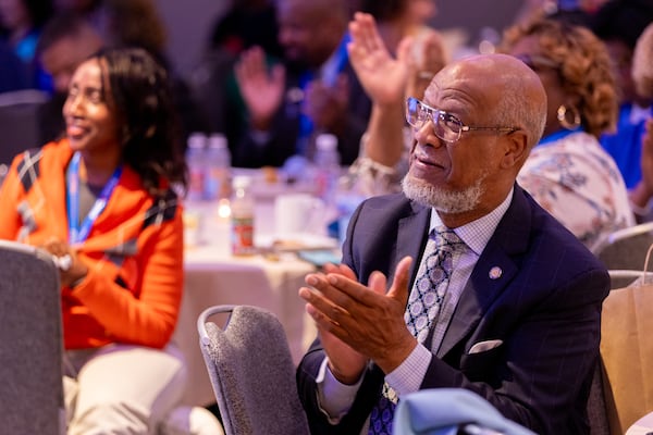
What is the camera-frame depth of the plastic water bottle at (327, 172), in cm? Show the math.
Edges: (327, 133), (328, 202)
Actual size across the line of sight: about 30.9 cm
Size in pixels = sqrt((328 - 327)^2 + (202 - 133)^2) = 69 px
Focal length: about 2150 px
Distance = focal length * actual size / size in pixels = 2150 * 30.9 / 69 = 962.8 cm
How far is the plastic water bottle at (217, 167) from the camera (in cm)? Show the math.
Edges: (219, 133), (215, 199)
Actual size across the line of sight: about 28.6 cm
Size in pixels = sqrt((219 - 215)^2 + (199 - 133)^2) = 66 px
Distance = focal length * actual size / size in pixels = 2150 * 28.6 / 66 = 931.7 cm
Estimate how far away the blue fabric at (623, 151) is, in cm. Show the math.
Edges: (642, 107), (627, 188)
Actual size across the line of sight: about 35.7 cm
Size in pixels = sqrt((642 - 627)^2 + (188 - 107)^2) = 82 px
Distance = focal length * actual size / size in pixels = 2150 * 35.7 / 82 = 936.0 cm
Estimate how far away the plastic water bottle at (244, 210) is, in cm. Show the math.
Edges: (242, 175), (242, 255)
Actual size across the line of sight: about 27.8 cm
Size in pixels = 255 - 175 = 80 px
Distance = focal length * actual size / size in pixels = 2150 * 27.8 / 80 = 747.1 cm
